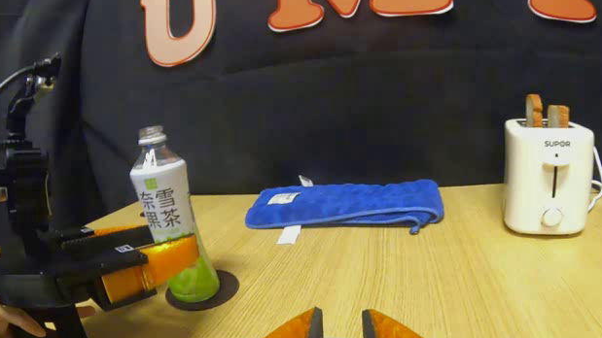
Operator: depth from camera for the folded blue towel at pixel (346, 205)
I need it in inches. Use a full sentence.
Robot: The camera sees the folded blue towel at pixel (346, 205) at a depth of 21 inches.
Operator: What is the depth value of the white toaster at pixel (550, 176), in inches? Use a full sentence.
Robot: The white toaster at pixel (550, 176) is at a depth of 12 inches.
Operator: Do you think point (309, 129) or point (301, 267) is closer to the camera? Use a full sentence.
Robot: From the camera's viewpoint, the closer of point (309, 129) and point (301, 267) is point (301, 267).
Operator: camera to point (179, 16) distance pls
I need it in inches. Tell me briefly.
Robot: The picture puts point (179, 16) at a depth of 27 inches.
Operator: Point (135, 156) closer than point (558, 209)? Reply YES or NO.
Robot: NO
Operator: depth from camera for point (460, 294)
I need it in inches. Tell me briefly.
Robot: In camera coordinates, point (460, 294) has a depth of 10 inches.
